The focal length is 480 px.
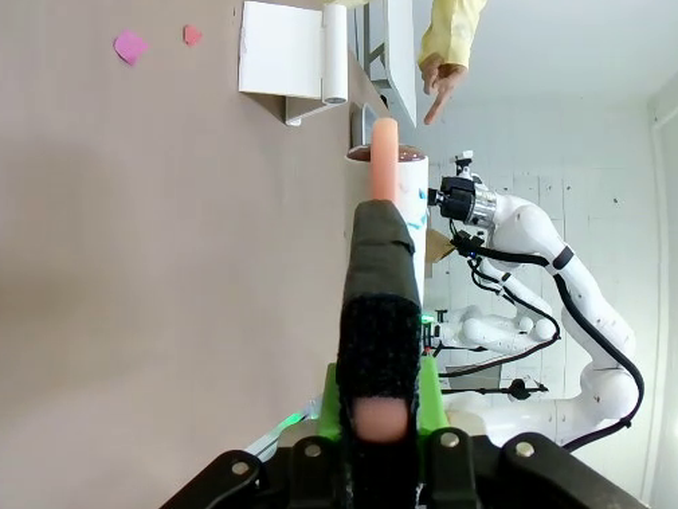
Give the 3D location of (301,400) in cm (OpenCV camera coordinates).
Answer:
(-5.0, 18.7, 60.2)

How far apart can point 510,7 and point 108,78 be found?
3.204 m

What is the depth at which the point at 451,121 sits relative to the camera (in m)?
4.171

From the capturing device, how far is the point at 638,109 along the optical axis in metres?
3.657

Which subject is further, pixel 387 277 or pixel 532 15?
pixel 532 15

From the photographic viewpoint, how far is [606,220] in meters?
3.711

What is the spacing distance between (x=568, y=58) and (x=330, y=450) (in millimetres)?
3929

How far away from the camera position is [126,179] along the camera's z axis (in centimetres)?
30.4

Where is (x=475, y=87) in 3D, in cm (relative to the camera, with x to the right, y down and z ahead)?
(117.1, -145.9, 393.5)

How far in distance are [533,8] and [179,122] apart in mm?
3161

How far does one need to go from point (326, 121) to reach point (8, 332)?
0.589 metres

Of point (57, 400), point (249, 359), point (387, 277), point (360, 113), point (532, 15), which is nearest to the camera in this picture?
point (387, 277)

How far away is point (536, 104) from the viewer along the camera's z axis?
3.944 meters

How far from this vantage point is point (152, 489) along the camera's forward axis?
30.9 cm

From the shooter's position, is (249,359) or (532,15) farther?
(532,15)

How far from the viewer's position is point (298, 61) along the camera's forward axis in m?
0.471

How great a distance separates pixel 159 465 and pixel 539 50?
3.746 m

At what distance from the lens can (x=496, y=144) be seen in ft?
13.222

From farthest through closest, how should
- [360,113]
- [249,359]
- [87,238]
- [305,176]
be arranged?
[360,113]
[305,176]
[249,359]
[87,238]

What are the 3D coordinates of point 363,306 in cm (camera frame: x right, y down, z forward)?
(0.5, 1.1, 10.0)

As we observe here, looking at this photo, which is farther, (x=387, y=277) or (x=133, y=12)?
(x=133, y=12)

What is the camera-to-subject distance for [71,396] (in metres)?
0.248

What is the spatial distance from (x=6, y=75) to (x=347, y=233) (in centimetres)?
66.0
